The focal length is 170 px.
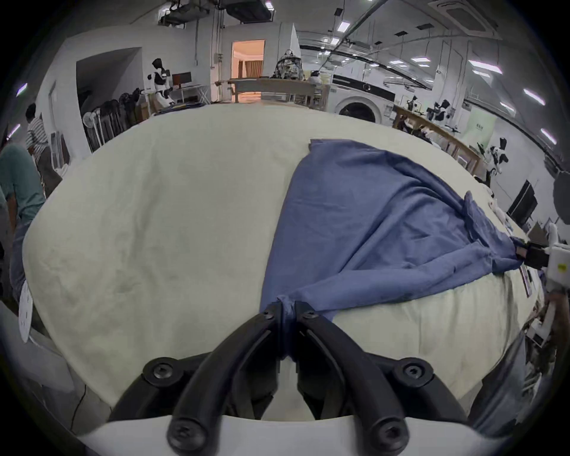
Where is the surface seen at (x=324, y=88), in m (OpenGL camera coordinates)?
(0.329, 1.162, -1.067)

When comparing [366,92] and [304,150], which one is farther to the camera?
[366,92]

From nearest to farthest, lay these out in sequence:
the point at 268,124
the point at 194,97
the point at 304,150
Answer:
1. the point at 304,150
2. the point at 268,124
3. the point at 194,97

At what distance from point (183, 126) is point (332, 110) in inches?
48.92

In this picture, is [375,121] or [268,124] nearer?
[268,124]

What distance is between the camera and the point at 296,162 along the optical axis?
0.294 meters

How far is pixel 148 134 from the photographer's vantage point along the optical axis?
0.374 metres

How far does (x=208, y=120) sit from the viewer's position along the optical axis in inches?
17.61

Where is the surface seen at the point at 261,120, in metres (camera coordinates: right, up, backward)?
(-0.077, 0.345, -0.469)

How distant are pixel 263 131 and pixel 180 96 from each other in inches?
213.24

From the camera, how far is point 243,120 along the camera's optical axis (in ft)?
1.516

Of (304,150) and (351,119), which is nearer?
(304,150)

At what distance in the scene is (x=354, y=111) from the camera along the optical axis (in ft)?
3.761

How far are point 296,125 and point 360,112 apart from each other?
1.149 m

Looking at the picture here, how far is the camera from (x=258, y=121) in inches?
17.91

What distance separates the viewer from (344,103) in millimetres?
1095

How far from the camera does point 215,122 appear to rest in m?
0.433

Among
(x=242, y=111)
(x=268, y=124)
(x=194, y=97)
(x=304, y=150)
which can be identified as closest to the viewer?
(x=304, y=150)

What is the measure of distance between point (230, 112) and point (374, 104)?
4.034 feet

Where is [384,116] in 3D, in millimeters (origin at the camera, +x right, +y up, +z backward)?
(866, 980, -1103)

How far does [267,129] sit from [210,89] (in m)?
5.865

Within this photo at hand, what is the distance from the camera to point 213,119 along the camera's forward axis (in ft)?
1.510

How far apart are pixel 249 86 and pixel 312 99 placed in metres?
0.597
